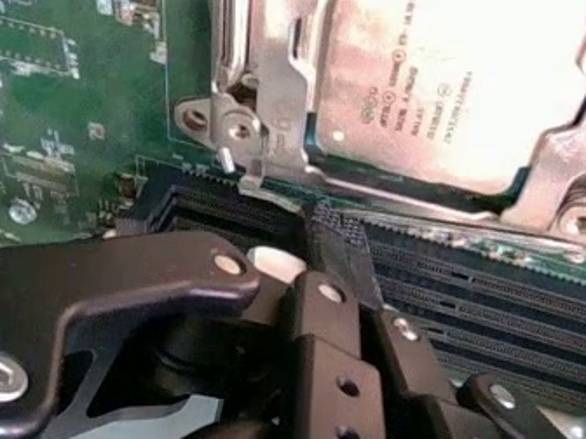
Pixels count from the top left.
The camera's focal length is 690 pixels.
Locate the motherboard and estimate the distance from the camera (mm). (49, 27), 148 mm
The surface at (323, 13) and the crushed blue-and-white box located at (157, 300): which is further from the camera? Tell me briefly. I can't answer that: there isn't a crushed blue-and-white box in the photo.
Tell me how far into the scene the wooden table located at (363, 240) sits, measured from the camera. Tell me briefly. There isn't a wooden table in this view.
